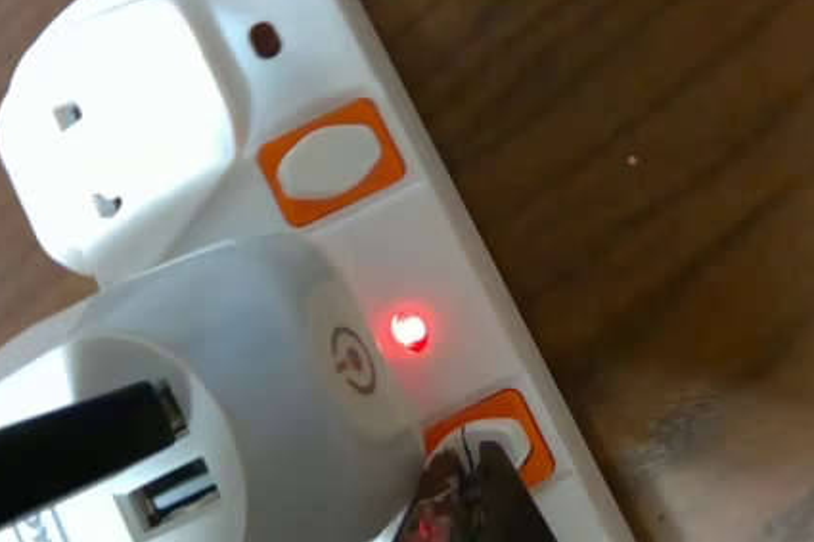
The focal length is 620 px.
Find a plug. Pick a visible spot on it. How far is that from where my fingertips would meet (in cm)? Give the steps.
Where the fingertips would meet: pixel (442, 499), depth ≈ 9.5 cm
Plug: pixel (115, 138), depth ≈ 11.0 cm
Ahead = object depth − fingertip depth = 11.0 − 9.5 = 1.5 cm
Right of the fingertips ≈ -5.8 cm
Down from the fingertips ≈ -5.8 cm
Straight-line distance = √(ahead² + right² + down²) = √(1.5² + (-5.8)² + (-5.8)²) = 8.3 cm
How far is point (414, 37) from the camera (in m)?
0.124
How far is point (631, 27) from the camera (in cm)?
11.3
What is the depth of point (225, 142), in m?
0.103
